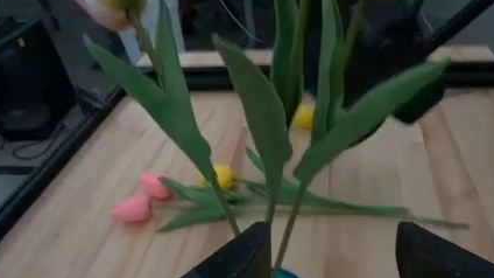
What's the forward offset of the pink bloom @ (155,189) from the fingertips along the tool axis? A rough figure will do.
34 centimetres.
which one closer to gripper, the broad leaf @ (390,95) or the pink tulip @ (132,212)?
The broad leaf.
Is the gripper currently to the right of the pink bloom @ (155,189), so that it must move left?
Yes.
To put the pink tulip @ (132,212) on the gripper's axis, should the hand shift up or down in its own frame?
Down.
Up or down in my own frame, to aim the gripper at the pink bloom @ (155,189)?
Down.
